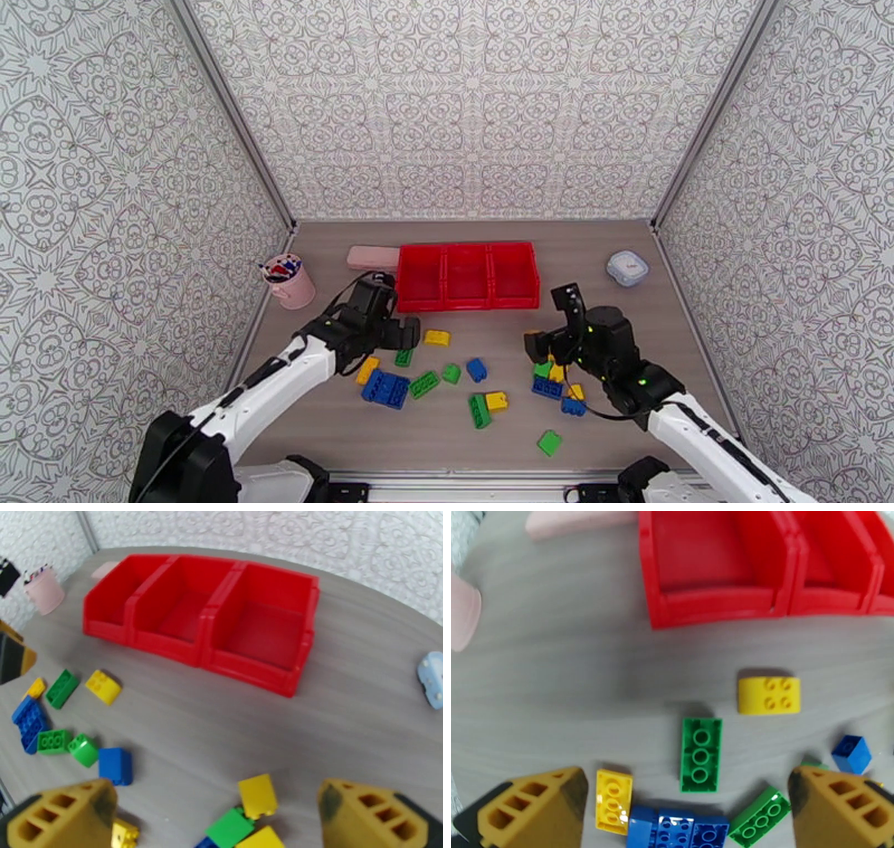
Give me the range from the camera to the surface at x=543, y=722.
I'd say 19.3 cm.

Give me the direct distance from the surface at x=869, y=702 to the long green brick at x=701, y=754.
Best guess: 22.5 cm.

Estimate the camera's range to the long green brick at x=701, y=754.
The long green brick at x=701, y=754 sits about 18.4 cm away.

